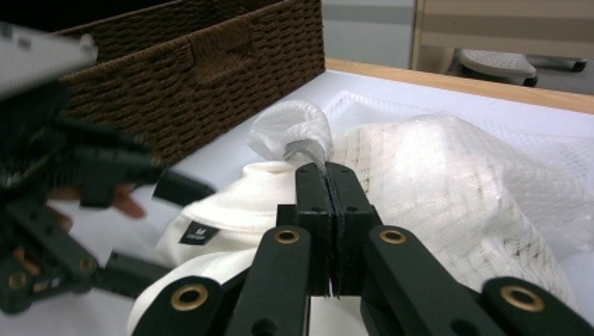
Find the distance between the spot at (x=202, y=142) and the spot at (x=289, y=234). (Unit: cm) -> 30.4 centimetres.
Can you tell how far the spot at (x=283, y=39) is from the camera, in cm? -> 39.8 centimetres.
Tell me which of the spot at (x=202, y=142) and the spot at (x=420, y=81) sits nearer to the lens. -> The spot at (x=202, y=142).
Give me the depth of the spot at (x=72, y=132). (Unit: cm) -> 17.3 centimetres.
